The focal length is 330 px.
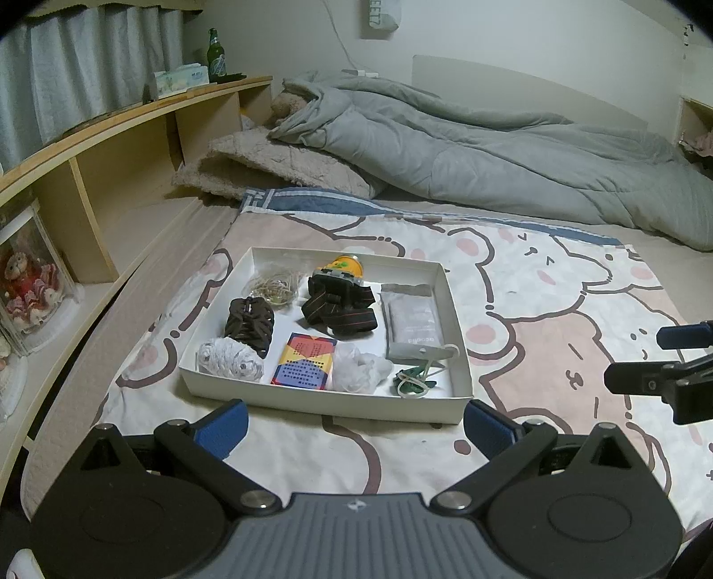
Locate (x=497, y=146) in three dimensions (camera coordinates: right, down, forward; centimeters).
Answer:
(41.4, -51.9, 80.7)

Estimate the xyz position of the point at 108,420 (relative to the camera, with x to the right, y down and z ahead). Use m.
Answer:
(-0.288, 0.111, 0.299)

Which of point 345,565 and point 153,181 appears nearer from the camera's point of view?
point 345,565

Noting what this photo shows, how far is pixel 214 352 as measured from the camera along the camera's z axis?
13.93 inches

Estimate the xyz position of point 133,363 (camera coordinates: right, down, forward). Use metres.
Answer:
(-0.293, 0.050, 0.365)

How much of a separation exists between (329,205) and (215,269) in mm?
314

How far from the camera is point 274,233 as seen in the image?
629 mm

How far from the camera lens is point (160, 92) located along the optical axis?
67.2cm

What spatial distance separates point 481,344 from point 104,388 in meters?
0.532

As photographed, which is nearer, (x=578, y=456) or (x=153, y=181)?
(x=578, y=456)

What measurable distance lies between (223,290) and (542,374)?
1.499 ft

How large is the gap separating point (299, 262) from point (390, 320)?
0.613 ft

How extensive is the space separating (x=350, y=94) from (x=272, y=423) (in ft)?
3.109

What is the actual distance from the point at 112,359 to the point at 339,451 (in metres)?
0.364

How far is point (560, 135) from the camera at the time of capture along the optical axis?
2.961ft

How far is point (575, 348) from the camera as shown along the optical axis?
430mm

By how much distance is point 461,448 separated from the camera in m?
0.326

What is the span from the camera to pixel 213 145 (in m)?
0.668

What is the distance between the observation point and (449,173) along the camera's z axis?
77.9cm

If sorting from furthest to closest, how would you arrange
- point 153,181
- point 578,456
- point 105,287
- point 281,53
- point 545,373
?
point 281,53 → point 153,181 → point 105,287 → point 545,373 → point 578,456

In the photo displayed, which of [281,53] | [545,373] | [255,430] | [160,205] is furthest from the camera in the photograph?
[281,53]

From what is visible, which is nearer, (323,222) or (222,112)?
(323,222)

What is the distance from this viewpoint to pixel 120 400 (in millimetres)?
321
